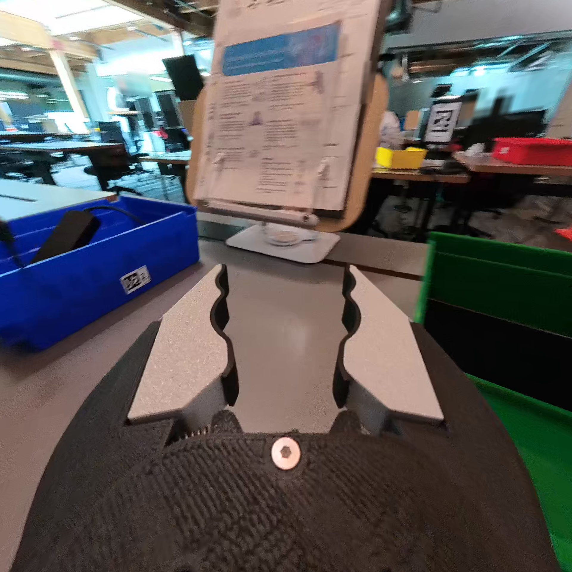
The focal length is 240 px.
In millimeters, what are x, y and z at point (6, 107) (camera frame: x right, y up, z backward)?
(-5122, 3265, -4401)

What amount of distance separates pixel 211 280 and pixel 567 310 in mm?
414

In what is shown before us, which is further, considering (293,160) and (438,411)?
(293,160)

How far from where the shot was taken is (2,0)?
13.487 ft

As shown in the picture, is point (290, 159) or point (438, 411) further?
point (290, 159)

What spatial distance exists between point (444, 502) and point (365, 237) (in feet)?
1.893

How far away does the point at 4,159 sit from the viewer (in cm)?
333.1

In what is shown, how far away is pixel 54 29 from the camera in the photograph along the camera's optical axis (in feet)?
15.477

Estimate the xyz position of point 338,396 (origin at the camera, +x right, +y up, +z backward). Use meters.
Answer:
(0.017, -0.036, -0.078)

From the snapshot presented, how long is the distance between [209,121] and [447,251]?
0.458 meters

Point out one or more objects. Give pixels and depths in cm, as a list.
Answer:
- green bin [495,278]: 31.3 cm

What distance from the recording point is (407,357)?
75mm

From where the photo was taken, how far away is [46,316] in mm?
278

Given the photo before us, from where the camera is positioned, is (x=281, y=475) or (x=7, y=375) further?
(x=7, y=375)

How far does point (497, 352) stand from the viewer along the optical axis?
22.2 centimetres

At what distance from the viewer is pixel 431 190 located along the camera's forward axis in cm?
140.3

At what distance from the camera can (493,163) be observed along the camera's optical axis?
1301 millimetres

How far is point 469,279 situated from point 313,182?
0.868 ft
